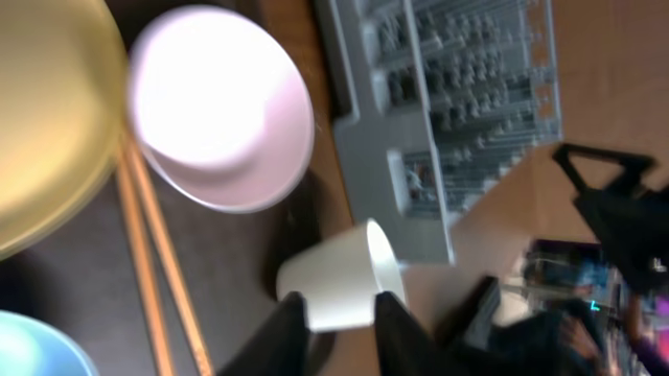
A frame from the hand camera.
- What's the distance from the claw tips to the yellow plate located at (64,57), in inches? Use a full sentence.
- The straight-line distance between the gripper tips and the yellow plate located at (64,57) is 7.8 in.
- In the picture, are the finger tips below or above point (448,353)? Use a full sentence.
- The finger tips appear above point (448,353) in the picture.
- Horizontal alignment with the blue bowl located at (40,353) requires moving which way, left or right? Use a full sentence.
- In this image, the blue bowl located at (40,353) sits on the gripper's left.
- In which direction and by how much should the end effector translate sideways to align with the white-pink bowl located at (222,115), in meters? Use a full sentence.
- The left/right displacement of the white-pink bowl located at (222,115) relative to the tool tip is 0.083 m to the left.
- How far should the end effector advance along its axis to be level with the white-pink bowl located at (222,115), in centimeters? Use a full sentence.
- Counting only the direction the gripper points, the white-pink bowl located at (222,115) is ahead of the jaw tips by 17.3 cm.
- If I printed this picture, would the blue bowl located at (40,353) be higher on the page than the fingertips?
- No.
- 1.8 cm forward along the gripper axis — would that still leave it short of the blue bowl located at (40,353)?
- Yes.
